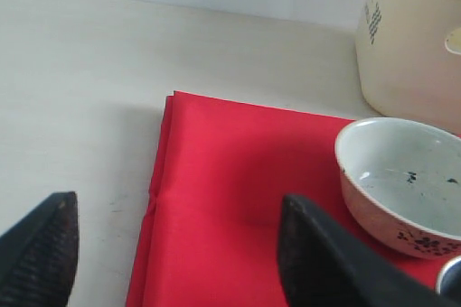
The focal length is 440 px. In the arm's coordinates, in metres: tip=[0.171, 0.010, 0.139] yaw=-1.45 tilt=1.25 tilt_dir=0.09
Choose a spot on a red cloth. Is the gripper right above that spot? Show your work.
Red cloth: pixel (205, 284)
Spot straight below the gripper: below the picture
Error right in the picture ≈ 0.029 m
Error up in the picture ≈ 0.077 m
Picture right, in the arm's axes = (cos(yaw), sin(yaw)) = (cos(-1.45), sin(-1.45)) = (0.121, -0.993)
Picture up, in the arm's axes = (-sin(yaw), cos(yaw)) = (0.993, 0.121)
Move = error right * picture right + error up * picture up = 0.029 * (0.121, -0.993) + 0.077 * (0.993, 0.121) = (0.080, -0.019) m
Goal = tip + move = (0.171, 0.010) + (0.080, -0.019) = (0.251, -0.009) m
Length of the move = sqrt(0.080^2 + (-0.019)^2) = 0.082 m
Lined up (within 0.02 m)? 0.082 >= 0.02, so no
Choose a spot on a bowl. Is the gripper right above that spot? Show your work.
Bowl: pixel (404, 167)
Spot straight below the gripper: below the picture
Error right in the picture ≈ 0.202 m
Error up in the picture ≈ 0.189 m
Picture right, in the arm's axes = (cos(yaw), sin(yaw)) = (cos(-1.45), sin(-1.45)) = (0.121, -0.993)
Picture up, in the arm's axes = (-sin(yaw), cos(yaw)) = (0.993, 0.121)
Move = error right * picture right + error up * picture up = 0.202 * (0.121, -0.993) + 0.189 * (0.993, 0.121) = (0.212, -0.178) m
Goal = tip + move = (0.171, 0.010) + (0.212, -0.178) = (0.383, -0.168) m
Length of the move = sqrt(0.212^2 + (-0.178)^2) = 0.277 m
Lined up (within 0.02 m)? 0.277 >= 0.02, so no
